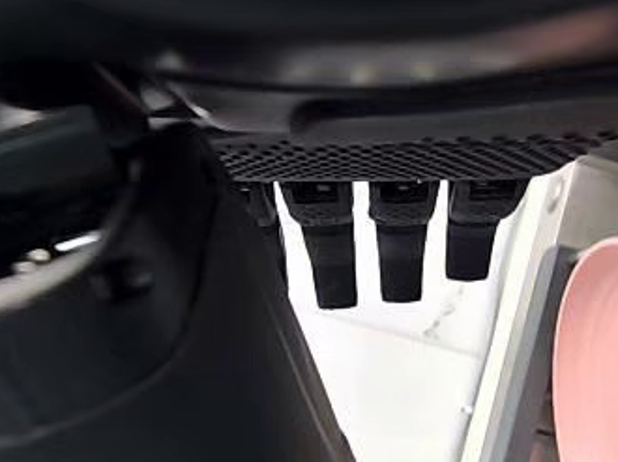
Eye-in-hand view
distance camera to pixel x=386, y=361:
63.8 centimeters
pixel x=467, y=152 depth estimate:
9.1 centimeters
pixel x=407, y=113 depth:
6.2 centimeters
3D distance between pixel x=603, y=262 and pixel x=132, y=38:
32.0 centimeters
